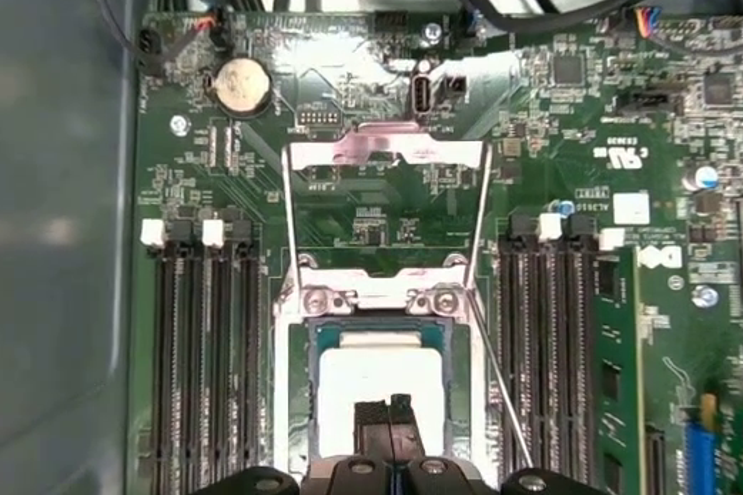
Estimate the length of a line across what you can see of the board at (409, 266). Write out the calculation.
Real size ≈ 22.4 cm
Endpoints: (135, 263), (740, 270)
Size in pixels = √((740 − 135)² + (270 − 263)²) = 605 px
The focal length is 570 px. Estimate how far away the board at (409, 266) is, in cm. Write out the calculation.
Distance = focal length × real size / size in pixels = 570 × 22.4 / 605 = 21.1 cm
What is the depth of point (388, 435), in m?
0.134
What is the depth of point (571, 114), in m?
0.213
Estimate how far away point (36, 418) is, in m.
0.148
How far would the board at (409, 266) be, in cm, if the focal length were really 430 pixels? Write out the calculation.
Distance = focal length × real size / size in pixels = 430 × 22.4 / 605 = 15.9 cm
